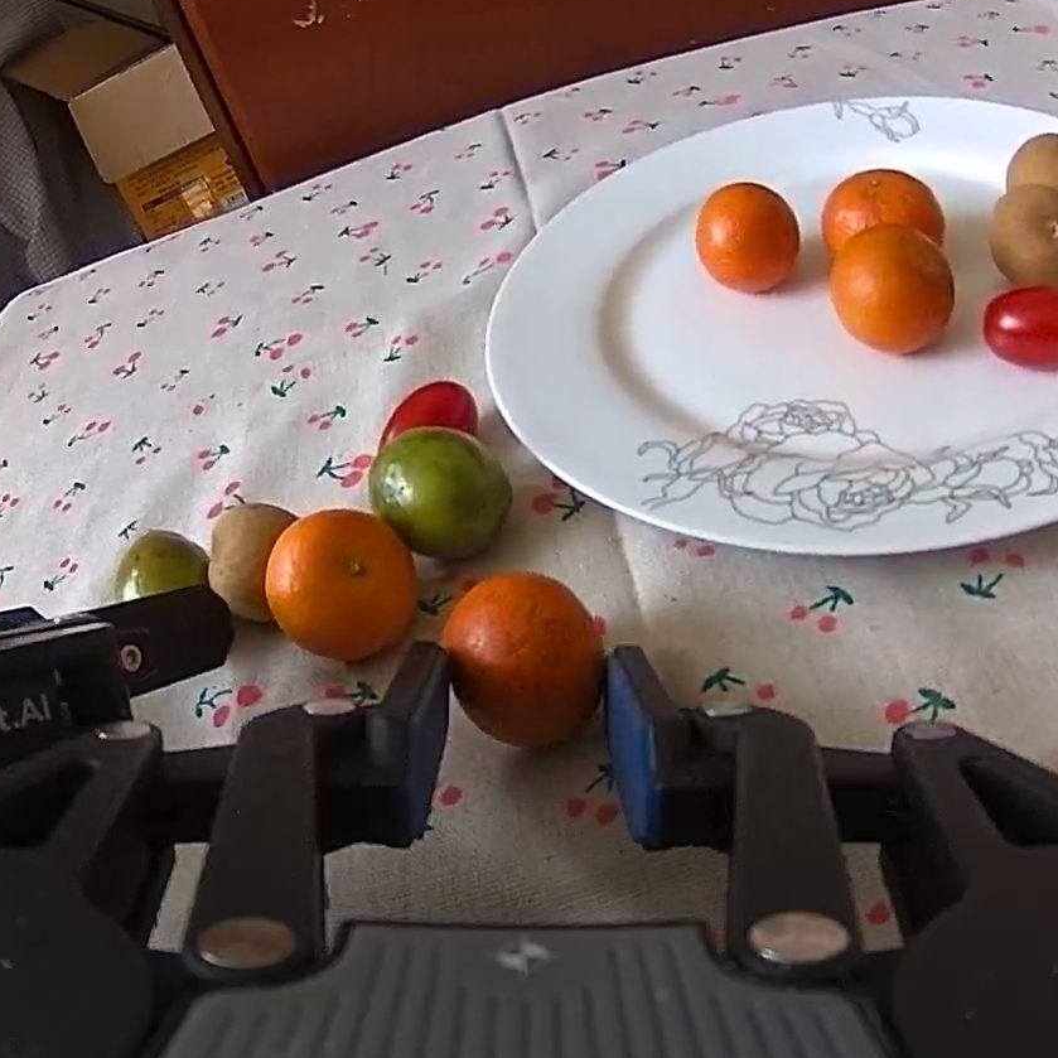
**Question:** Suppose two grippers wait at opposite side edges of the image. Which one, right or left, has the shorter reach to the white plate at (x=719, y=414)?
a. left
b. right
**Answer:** b

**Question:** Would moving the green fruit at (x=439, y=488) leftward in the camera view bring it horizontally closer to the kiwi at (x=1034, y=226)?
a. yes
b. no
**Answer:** b

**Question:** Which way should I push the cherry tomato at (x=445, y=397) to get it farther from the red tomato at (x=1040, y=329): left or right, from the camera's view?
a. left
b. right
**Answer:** a

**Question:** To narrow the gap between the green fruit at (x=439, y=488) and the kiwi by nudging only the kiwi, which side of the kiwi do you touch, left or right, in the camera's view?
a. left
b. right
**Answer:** b

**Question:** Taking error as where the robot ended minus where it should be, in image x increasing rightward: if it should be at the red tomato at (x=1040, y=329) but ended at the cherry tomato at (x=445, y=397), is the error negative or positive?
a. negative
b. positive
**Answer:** a

